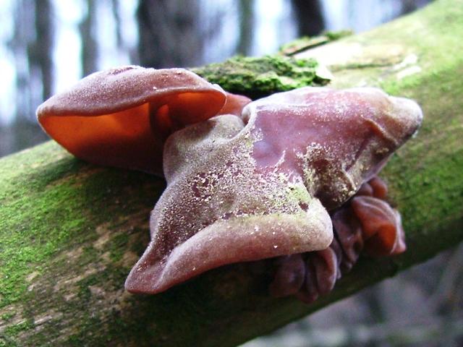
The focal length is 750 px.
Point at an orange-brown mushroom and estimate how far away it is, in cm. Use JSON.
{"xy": [128, 113], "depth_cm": 21.6}
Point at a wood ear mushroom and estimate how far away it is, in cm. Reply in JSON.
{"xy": [246, 173], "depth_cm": 19.4}
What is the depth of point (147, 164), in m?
0.228
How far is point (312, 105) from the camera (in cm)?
21.1
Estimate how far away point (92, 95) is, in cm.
20.0
